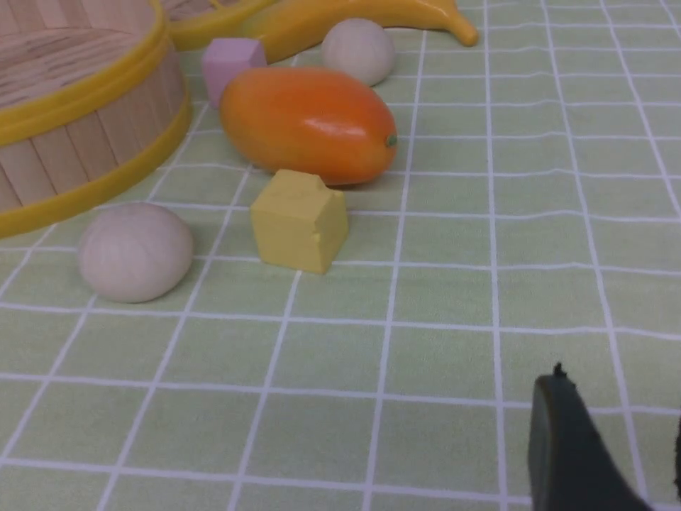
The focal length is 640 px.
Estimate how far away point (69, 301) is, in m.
0.317
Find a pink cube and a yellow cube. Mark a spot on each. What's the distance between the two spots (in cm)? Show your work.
Pink cube: at (231, 61), depth: about 41.9 cm
Yellow cube: at (299, 221), depth: about 29.9 cm
Difference across the image: about 12.6 cm
Depth difference = 41.9 - 29.9 = 12.0 cm
Straight-line distance = sqrt(difference across the image^2 + depth difference^2) = sqrt(12.6^2 + 12.0^2) = 17.4 cm
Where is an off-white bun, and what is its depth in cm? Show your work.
Location: (134, 250)
Opposite edges: (135, 202), (135, 302)
Apparent size = 302 - 202 = 100 px
True size: about 4.8 cm
Distance = focal length * true size / apparent size = 640 * 4.8 / 100 = 30.7 cm
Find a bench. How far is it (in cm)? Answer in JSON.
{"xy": [545, 213], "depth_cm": 34.3}
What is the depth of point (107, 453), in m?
0.254
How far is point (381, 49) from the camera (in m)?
0.442
